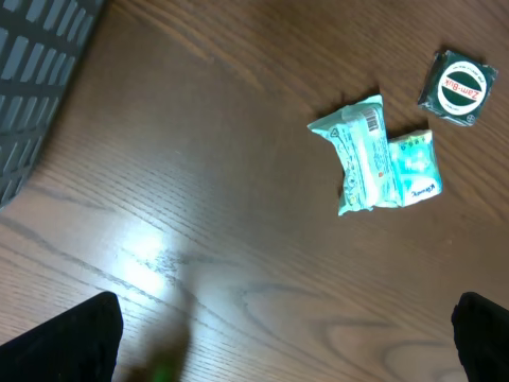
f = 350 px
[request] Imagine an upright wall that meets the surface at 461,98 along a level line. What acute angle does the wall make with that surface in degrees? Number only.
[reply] 78
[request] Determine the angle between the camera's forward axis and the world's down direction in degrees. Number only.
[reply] 12
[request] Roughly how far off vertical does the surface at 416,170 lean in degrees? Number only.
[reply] 82
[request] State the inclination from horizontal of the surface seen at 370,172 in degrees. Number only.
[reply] 6
